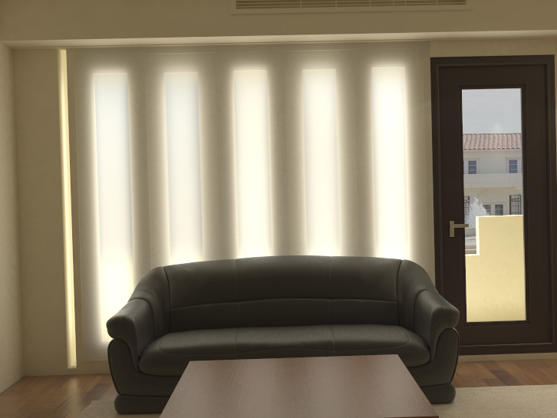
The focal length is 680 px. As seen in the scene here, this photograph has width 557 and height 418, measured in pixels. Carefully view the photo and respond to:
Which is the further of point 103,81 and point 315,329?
point 103,81

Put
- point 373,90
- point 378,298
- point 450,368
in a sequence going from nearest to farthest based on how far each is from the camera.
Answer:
1. point 450,368
2. point 378,298
3. point 373,90

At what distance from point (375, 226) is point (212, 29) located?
1987mm

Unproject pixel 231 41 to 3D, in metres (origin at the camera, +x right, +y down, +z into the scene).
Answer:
(-0.37, -1.31, 5.31)

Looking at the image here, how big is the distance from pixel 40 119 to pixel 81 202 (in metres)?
0.74

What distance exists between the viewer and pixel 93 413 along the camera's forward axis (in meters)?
4.54

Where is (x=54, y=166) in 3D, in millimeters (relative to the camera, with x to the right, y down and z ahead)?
(-1779, -342, 5465)

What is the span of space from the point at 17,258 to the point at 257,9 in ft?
8.85

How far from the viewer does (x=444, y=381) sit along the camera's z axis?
4453mm

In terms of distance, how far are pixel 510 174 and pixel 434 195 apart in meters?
0.66

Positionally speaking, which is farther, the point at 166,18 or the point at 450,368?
the point at 166,18

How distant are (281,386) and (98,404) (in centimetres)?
190

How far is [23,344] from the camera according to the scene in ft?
18.1

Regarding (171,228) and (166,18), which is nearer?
(166,18)

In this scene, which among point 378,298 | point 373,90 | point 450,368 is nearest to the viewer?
point 450,368

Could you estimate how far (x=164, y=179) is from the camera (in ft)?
17.8

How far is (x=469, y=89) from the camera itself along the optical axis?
5.46 m

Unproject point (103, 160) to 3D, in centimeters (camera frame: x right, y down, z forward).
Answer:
(-138, -38, 544)

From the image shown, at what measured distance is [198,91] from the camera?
5415 millimetres

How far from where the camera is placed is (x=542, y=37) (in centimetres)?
535

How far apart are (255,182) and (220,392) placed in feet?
7.87

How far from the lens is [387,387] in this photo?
3.27 metres

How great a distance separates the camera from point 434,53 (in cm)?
539
